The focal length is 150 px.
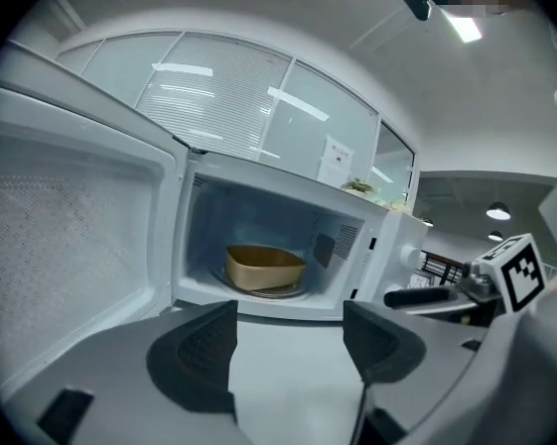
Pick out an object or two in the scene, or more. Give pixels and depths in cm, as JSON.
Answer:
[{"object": "tan food container", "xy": [264, 269], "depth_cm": 24.9}]

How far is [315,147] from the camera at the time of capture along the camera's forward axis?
47.58 inches

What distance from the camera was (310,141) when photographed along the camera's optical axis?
3.895 ft

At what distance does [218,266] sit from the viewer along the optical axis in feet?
1.034

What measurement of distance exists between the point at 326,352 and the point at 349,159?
5.027 feet

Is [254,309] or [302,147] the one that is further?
[302,147]

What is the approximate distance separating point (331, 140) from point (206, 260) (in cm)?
140.0

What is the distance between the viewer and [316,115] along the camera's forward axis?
1167 millimetres

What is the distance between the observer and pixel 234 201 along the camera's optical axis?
1.486 ft

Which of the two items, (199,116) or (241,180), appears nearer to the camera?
(241,180)

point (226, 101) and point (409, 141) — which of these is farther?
point (409, 141)

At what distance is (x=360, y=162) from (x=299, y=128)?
0.715 m

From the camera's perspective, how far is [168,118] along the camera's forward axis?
85.8cm

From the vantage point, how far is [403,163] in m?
1.663

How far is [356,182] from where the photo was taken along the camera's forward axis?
1.188 feet

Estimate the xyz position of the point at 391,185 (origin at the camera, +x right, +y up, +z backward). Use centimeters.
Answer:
(147.5, 50.6, -165.2)

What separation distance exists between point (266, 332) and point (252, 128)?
4.063 feet

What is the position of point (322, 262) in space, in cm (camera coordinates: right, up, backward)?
(10.7, -9.8, -35.1)
